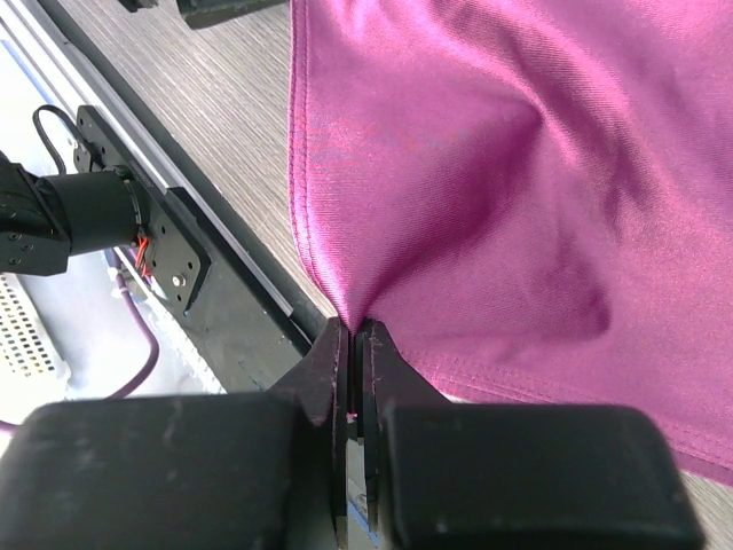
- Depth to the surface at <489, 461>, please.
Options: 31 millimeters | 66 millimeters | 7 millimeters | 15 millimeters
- 31 millimeters
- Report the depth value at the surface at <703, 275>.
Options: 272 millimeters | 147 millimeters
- 147 millimeters
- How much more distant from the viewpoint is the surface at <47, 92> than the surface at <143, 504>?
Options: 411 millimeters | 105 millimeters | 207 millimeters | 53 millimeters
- 411 millimeters
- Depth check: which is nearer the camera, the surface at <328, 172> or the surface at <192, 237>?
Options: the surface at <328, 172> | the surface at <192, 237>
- the surface at <328, 172>
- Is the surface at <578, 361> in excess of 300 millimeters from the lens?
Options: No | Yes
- No
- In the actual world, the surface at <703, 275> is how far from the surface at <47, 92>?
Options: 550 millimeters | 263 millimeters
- 550 millimeters
